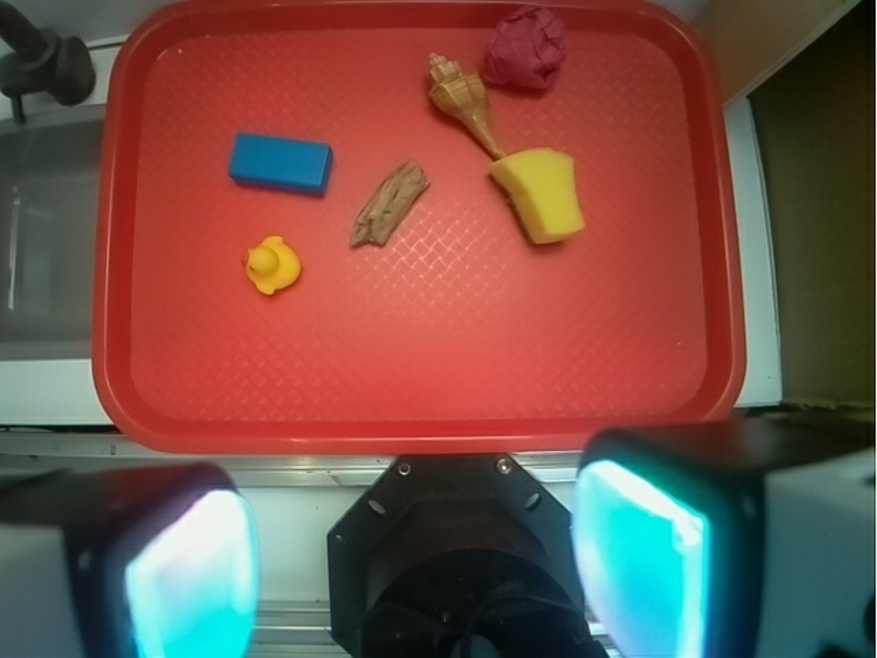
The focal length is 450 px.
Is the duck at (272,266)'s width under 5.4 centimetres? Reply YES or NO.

YES

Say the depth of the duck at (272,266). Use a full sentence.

The duck at (272,266) has a depth from the camera of 266 millimetres.

